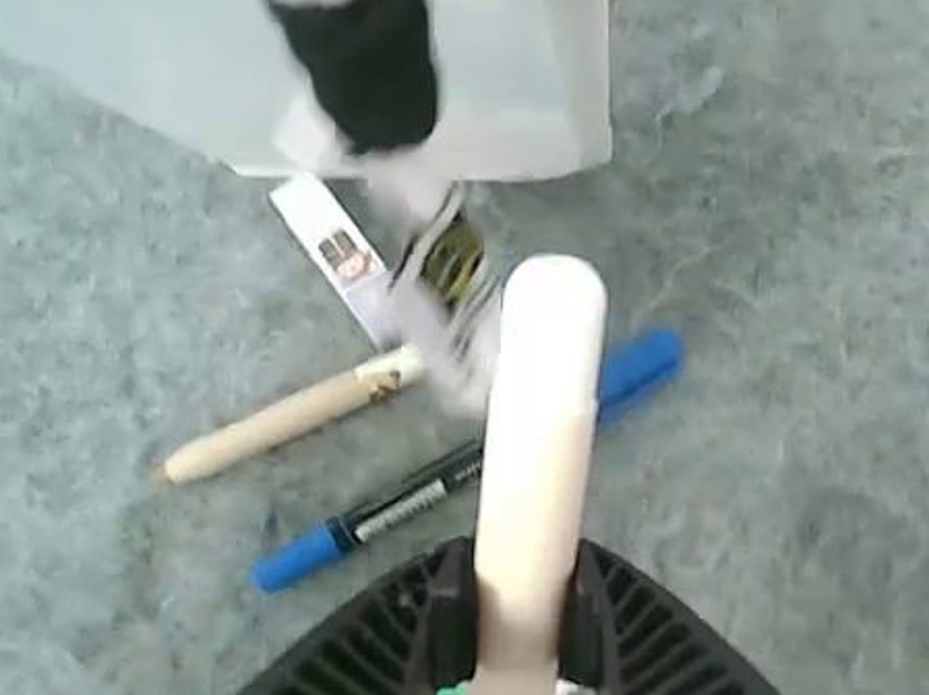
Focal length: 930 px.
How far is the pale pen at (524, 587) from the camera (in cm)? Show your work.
Physical span ~ 1.2 cm
Endpoints: (476, 582), (564, 592)
Span in the image = sqrt((564 - 476)**2 + (592 - 582)**2) = 89 px
Distance from the camera = focal length * physical span / span in the image = 930 * 1.2 / 89 = 12.5 cm
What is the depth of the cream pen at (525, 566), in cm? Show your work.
Physical span ~ 1.4 cm
Endpoints: (474, 561), (570, 571)
Span in the image = sqrt((570 - 474)**2 + (571 - 561)**2) = 97 px
Distance from the camera = focal length * physical span / span in the image = 930 * 1.4 / 97 = 13.4 cm
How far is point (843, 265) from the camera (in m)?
0.302
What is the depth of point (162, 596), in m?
0.280
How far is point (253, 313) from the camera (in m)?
0.306
